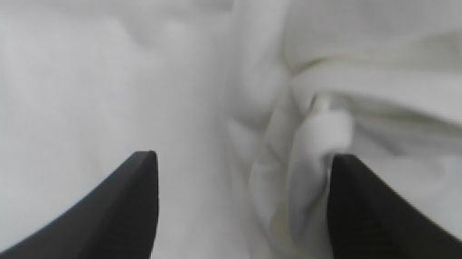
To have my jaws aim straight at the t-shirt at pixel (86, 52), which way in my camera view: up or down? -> Up
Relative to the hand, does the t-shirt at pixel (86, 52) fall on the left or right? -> Left
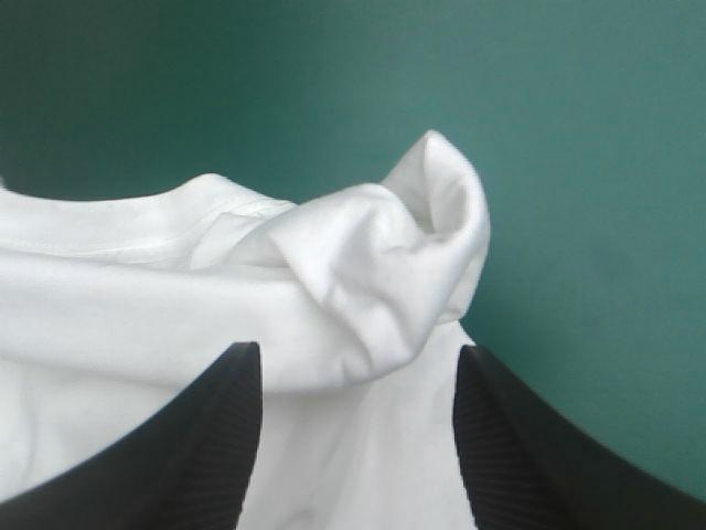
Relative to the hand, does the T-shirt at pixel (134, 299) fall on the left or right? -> Left
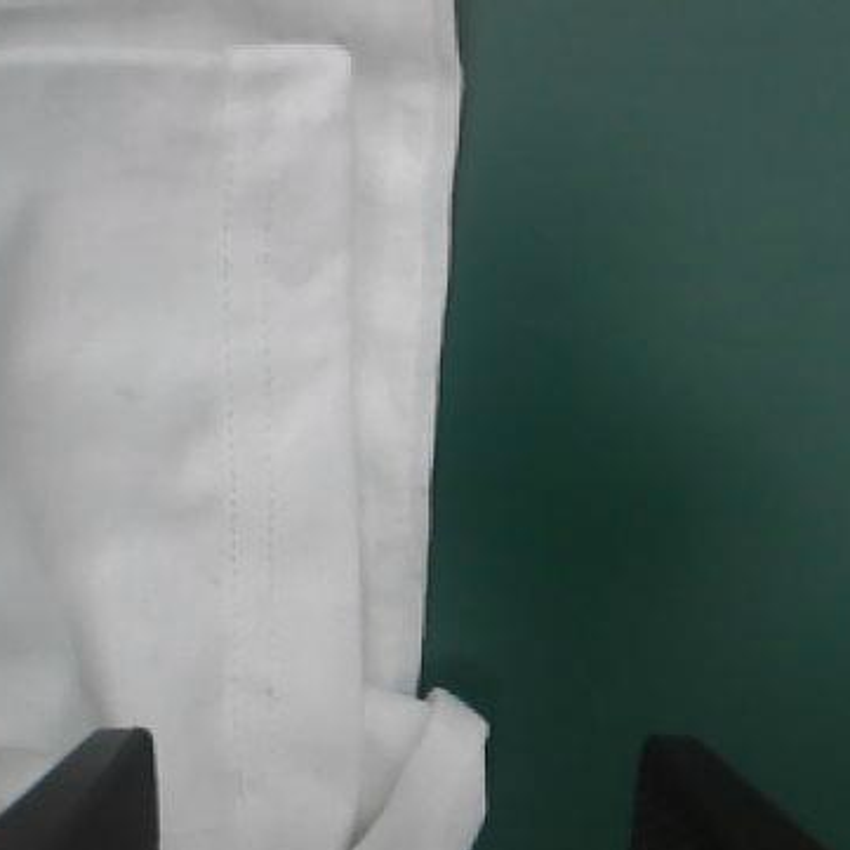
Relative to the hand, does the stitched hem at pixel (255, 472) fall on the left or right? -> Left
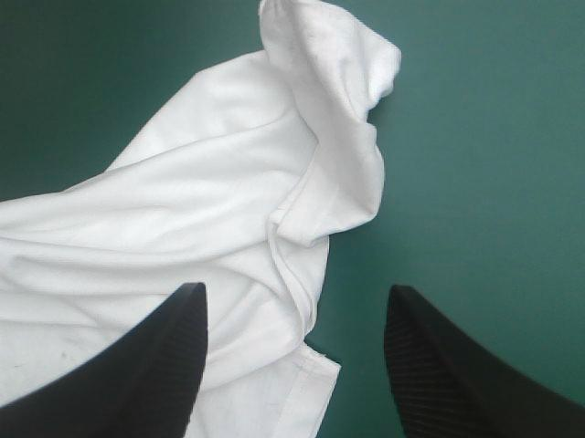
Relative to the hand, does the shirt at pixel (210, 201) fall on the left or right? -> Left
